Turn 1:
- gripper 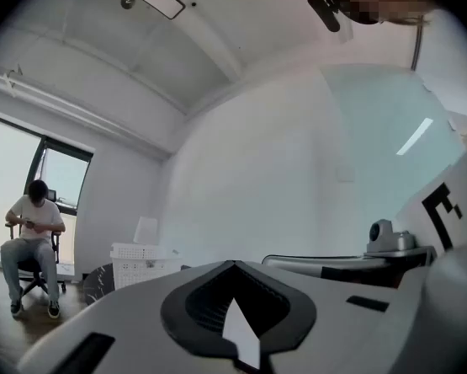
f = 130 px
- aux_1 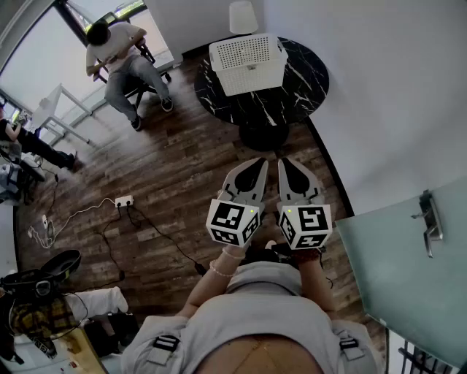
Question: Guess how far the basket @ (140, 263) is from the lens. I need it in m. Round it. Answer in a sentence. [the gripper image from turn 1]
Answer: The scene depth at the basket @ (140, 263) is 0.42 m.

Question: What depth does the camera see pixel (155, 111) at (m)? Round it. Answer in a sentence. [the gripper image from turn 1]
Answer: The camera is separated from pixel (155, 111) by 1.81 m.

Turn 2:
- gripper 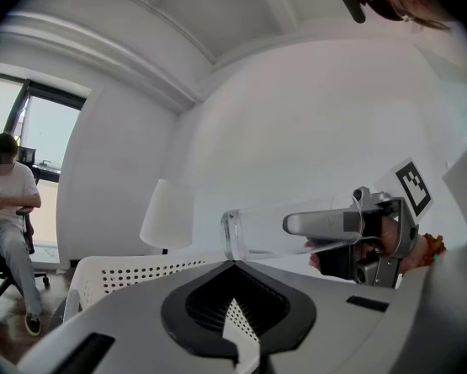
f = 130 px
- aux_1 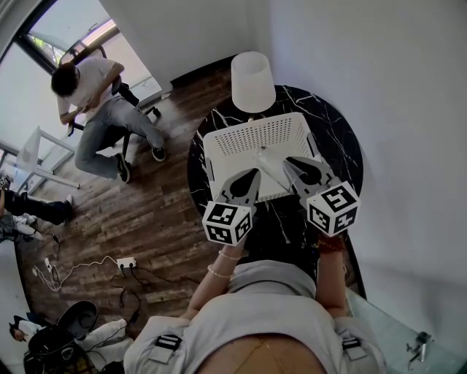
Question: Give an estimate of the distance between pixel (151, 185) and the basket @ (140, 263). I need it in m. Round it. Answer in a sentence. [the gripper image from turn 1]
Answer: From pixel (151, 185) to the basket @ (140, 263) it is 1.77 m.

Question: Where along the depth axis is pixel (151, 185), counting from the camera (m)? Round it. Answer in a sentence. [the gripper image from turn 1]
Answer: The distance between the lens and pixel (151, 185) is 1.87 m.

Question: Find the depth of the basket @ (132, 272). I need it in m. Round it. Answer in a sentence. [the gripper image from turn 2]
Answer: The distance from the camera to the basket @ (132, 272) is 0.18 m.

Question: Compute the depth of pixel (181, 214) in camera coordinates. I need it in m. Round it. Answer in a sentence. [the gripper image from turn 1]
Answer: The distance from the camera to pixel (181, 214) is 1.25 m.

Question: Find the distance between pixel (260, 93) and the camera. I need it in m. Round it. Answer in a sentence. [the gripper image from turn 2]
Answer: The range from the camera to pixel (260, 93) is 0.80 m.

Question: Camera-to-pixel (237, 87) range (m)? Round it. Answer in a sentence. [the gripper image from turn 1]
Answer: Looking through the camera, pixel (237, 87) is about 1.54 m away.

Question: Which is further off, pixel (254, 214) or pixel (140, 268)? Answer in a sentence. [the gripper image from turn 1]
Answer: Checking pixel (254, 214) against pixel (140, 268), the farther from the camera turns out to be pixel (254, 214).

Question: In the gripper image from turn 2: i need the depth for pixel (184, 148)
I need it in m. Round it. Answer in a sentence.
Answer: The camera's distance to pixel (184, 148) comes out to 1.19 m.

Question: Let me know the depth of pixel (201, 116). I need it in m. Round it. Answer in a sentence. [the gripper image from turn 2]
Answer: The camera's distance to pixel (201, 116) comes out to 1.15 m.

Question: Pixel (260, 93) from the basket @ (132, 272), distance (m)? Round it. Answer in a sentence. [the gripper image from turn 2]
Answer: The direct distance between pixel (260, 93) and the basket @ (132, 272) works out to 1.12 m.

